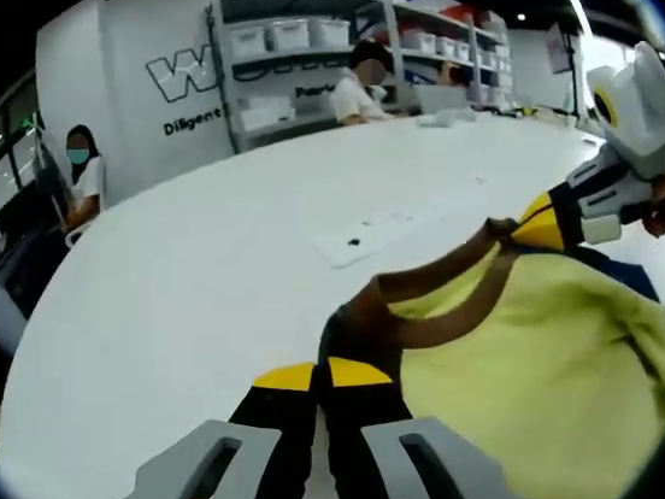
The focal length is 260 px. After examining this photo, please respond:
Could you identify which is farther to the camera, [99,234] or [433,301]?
[99,234]

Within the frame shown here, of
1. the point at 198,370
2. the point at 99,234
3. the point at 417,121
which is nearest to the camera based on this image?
the point at 198,370

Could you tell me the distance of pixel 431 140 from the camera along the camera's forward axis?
0.53 m

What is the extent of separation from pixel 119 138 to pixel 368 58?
200.0 centimetres

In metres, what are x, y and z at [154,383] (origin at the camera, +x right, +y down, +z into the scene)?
(-0.116, 0.091, 0.122)

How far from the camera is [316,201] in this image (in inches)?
12.29

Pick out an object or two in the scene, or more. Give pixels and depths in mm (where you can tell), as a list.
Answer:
- big white table [192,279]: 214 mm
- yellow garment [541,376]

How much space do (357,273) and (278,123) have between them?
1.74 meters

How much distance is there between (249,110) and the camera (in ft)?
5.00

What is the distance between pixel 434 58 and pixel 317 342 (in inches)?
118.67

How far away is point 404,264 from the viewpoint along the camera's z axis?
0.20 meters

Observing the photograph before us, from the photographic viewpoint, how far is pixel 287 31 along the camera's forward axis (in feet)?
4.28

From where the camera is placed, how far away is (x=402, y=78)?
1.88m

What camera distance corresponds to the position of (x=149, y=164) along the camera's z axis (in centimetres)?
170.2

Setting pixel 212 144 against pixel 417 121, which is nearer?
pixel 417 121

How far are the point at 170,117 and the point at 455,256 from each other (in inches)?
92.95

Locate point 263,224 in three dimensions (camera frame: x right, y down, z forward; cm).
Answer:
(-7.8, -2.8, 28.2)

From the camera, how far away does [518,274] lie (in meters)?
0.14
